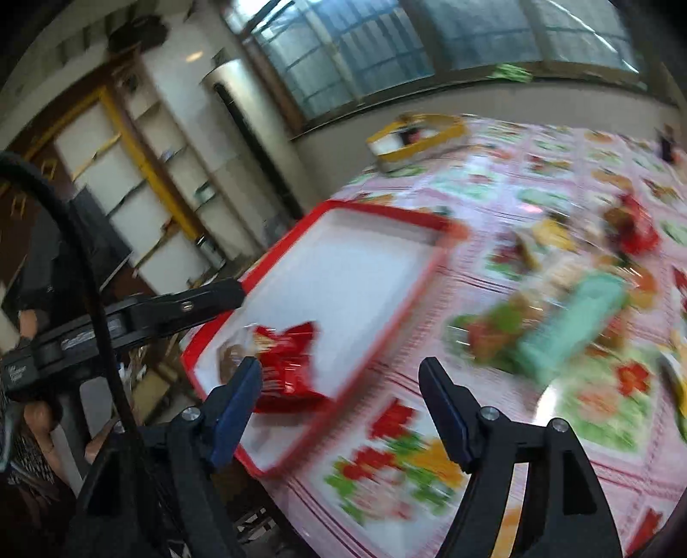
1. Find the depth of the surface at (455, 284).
24.1 cm
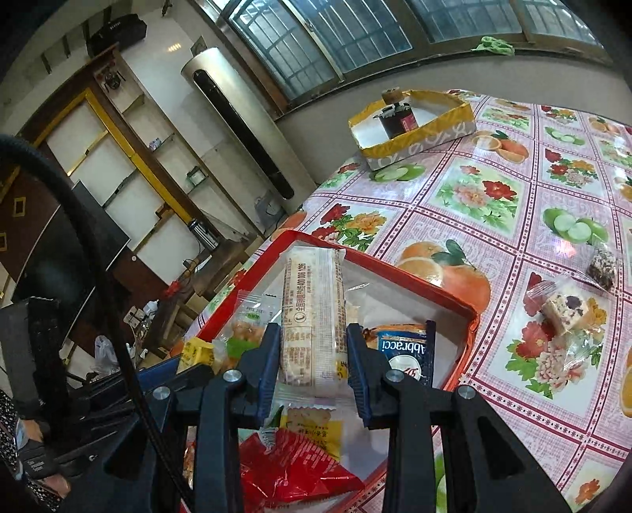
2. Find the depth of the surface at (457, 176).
22.8 cm
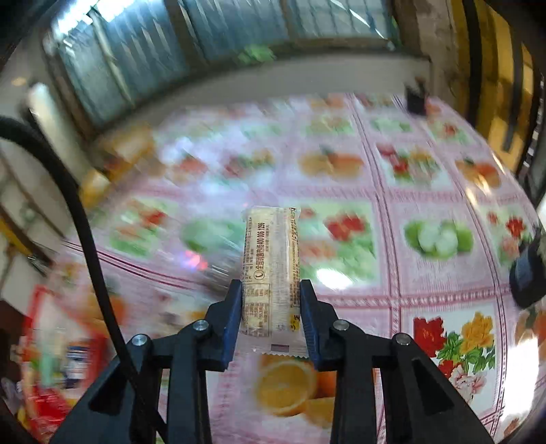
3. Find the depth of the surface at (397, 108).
33.6 cm
